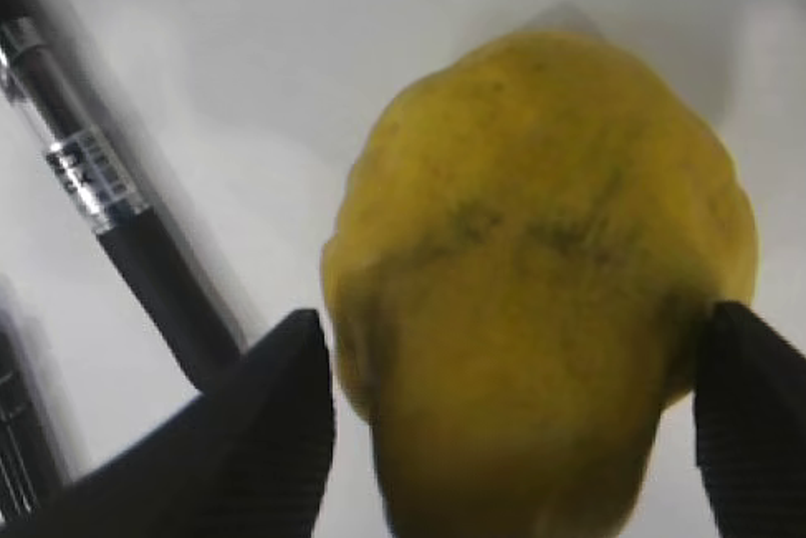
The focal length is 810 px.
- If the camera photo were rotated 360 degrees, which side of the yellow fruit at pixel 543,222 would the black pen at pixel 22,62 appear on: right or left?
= left
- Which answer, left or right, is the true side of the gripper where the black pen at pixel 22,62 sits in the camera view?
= left
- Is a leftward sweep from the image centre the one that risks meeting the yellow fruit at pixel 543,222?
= no
